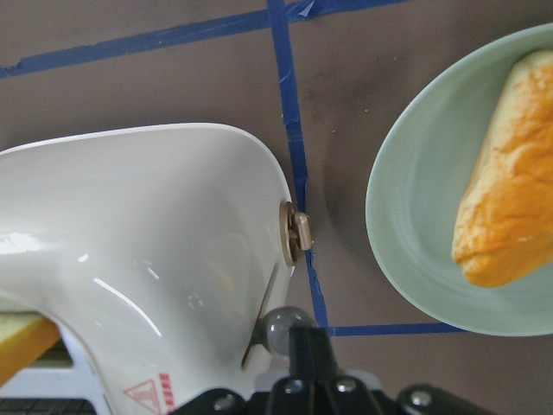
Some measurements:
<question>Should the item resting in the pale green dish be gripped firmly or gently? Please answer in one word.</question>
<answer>Gently</answer>
<question>Which one's further back, the small grey lever knob at column 280, row 330 or the spot at column 459, row 335? Tell me briefly.</question>
<answer>Farther: the spot at column 459, row 335</answer>
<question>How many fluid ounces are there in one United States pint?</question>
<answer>One United States pint contains 16 United States fluid ounces.</answer>
<question>For this image, determine the depth of the spot at column 155, row 302. Measure in cm. Tell me briefly.</question>
<answer>About 13 cm.</answer>
<question>From where the camera sits, does the spot at column 225, row 34 lie nearer than the spot at column 448, row 370? Write 1 for yes and 0 for no.</question>
<answer>1</answer>
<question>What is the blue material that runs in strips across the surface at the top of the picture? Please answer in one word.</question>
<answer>Tape</answer>
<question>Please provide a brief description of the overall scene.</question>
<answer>A glossy white appliance with a dial and a rounded lever knob occupies the left side, while a pale green dish holding a golden-brown item of food is at the right. Both rest on a brownish surface marked with strips of blue tape. Part of a black gripper is visible at the bottom edge.</answer>
<question>how far apart the spot at column 459, row 335 and the small grey lever knob at column 280, row 330
Measure in cm. Tell me briefly.</question>
<answer>Straight line: 22 cm.</answer>
